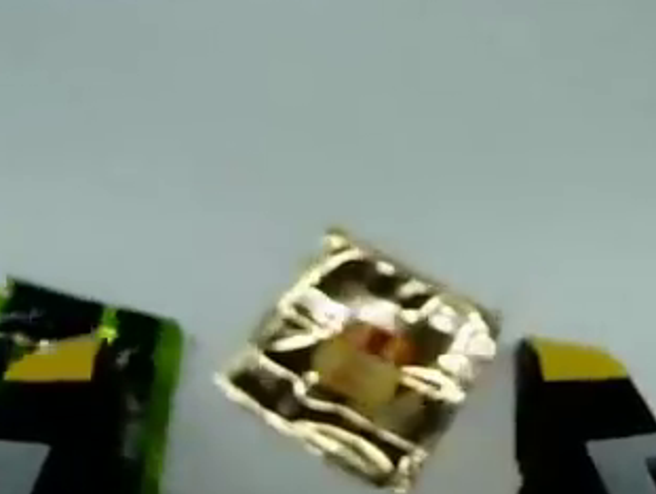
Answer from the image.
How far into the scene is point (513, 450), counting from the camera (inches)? around 4.5 inches
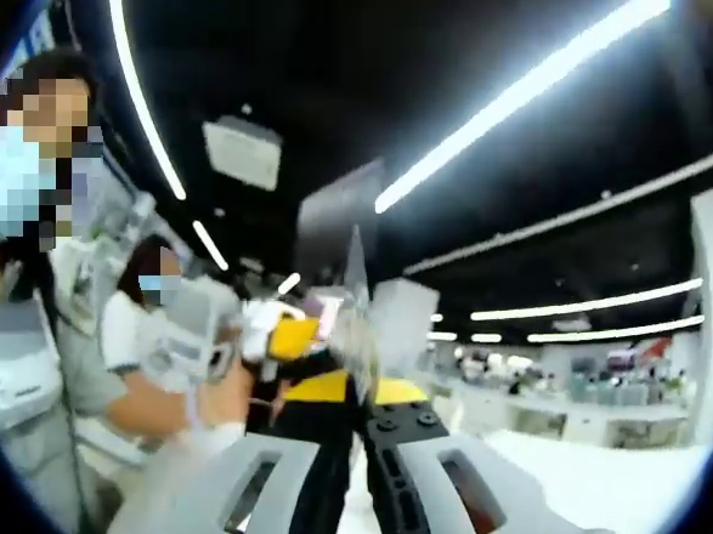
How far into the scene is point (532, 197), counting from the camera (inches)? around 92.2 inches
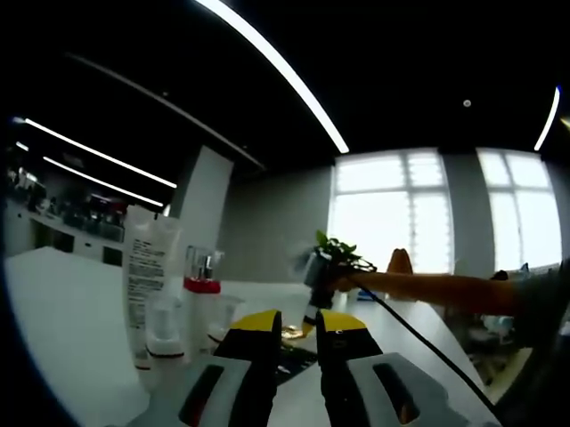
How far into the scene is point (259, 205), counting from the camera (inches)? around 134.4 inches
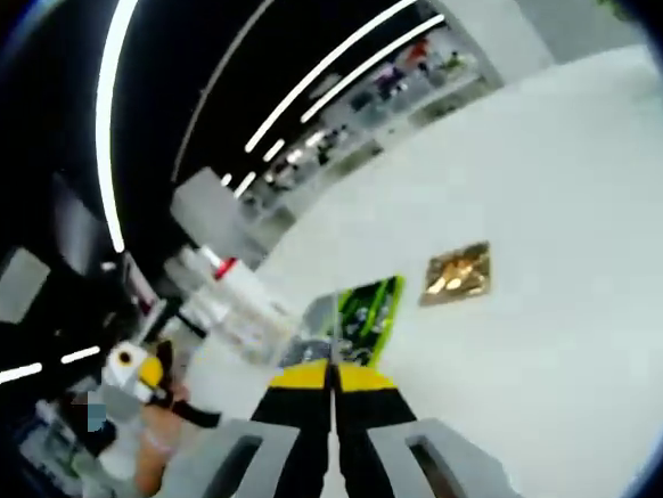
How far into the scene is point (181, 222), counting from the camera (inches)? around 174.7 inches
